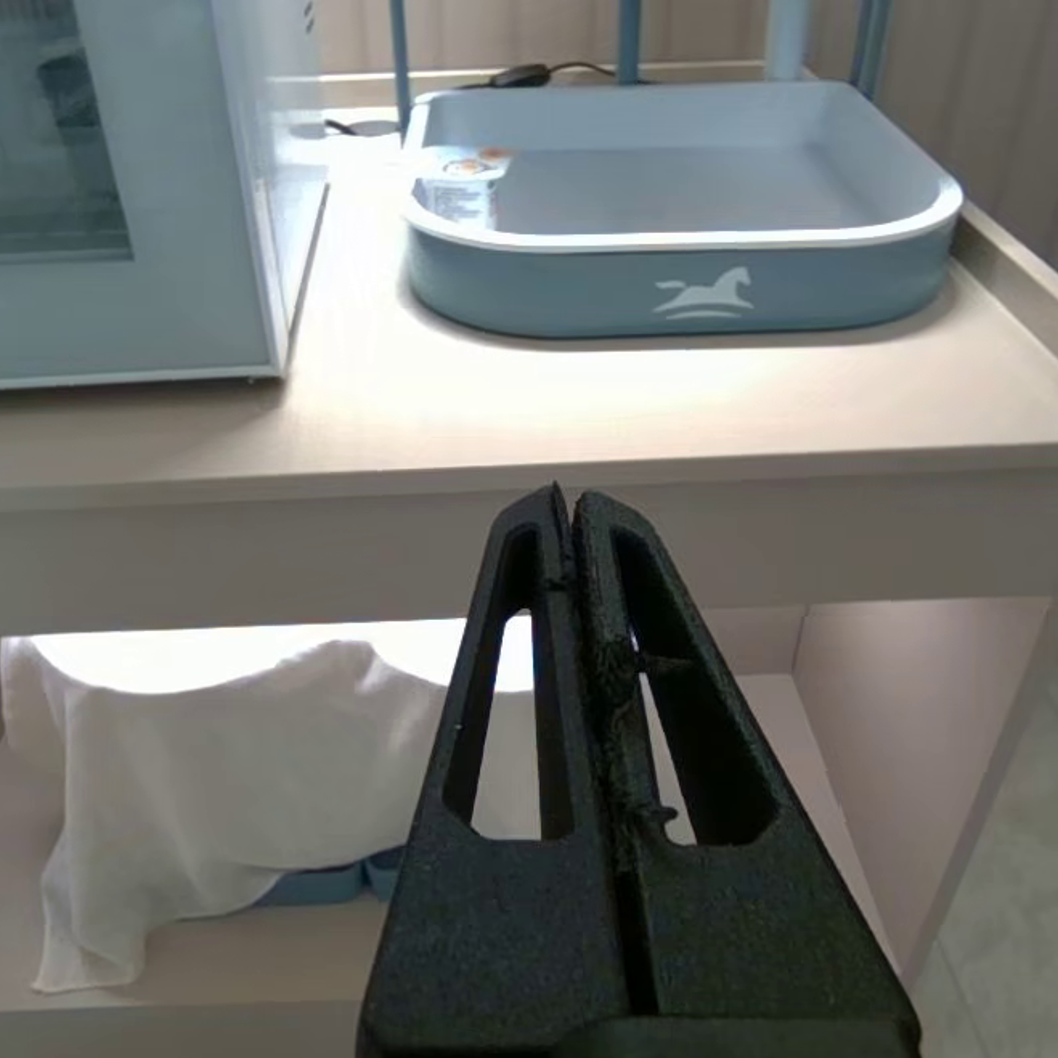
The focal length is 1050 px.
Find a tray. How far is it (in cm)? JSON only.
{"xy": [697, 206], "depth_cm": 77.0}
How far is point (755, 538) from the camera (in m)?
0.536
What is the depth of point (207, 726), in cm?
76.3
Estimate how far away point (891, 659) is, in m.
0.805
